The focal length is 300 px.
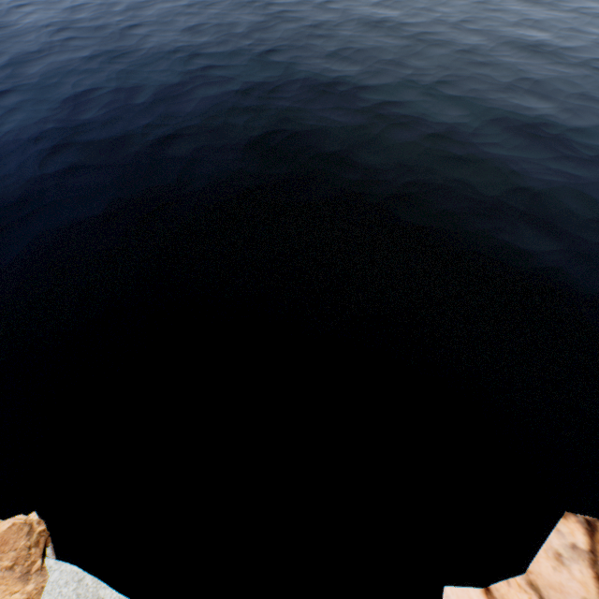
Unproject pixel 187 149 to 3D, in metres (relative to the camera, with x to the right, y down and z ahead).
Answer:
(-9.45, -12.70, 25.31)

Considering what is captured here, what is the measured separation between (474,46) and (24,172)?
165 ft

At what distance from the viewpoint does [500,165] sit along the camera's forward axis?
80.2ft

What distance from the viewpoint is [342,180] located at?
23297 millimetres

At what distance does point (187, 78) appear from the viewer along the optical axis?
3219cm

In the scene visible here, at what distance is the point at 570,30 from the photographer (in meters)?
40.4

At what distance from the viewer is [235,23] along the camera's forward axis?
40719 mm

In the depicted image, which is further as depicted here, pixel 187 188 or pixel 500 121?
pixel 500 121

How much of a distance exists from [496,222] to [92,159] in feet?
103

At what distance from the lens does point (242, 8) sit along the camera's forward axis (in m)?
44.0

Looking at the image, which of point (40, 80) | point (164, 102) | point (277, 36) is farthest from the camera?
point (277, 36)

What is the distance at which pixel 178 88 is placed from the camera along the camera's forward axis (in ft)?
102

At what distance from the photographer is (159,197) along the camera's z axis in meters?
22.0

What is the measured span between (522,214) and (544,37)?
36.5m

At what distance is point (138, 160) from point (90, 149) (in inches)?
185

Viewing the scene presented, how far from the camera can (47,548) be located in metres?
11.4

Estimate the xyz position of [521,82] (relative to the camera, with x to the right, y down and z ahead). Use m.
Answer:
(23.89, -23.29, 32.19)

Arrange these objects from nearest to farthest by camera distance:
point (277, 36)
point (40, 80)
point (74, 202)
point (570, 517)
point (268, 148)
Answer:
point (570, 517) < point (74, 202) < point (268, 148) < point (40, 80) < point (277, 36)

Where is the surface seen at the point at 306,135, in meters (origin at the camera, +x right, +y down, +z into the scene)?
(0.62, -14.56, 26.55)

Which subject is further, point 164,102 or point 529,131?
point 164,102

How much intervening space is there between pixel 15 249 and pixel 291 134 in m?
22.2

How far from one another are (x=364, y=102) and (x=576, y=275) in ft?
77.9

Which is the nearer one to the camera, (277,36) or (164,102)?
(164,102)
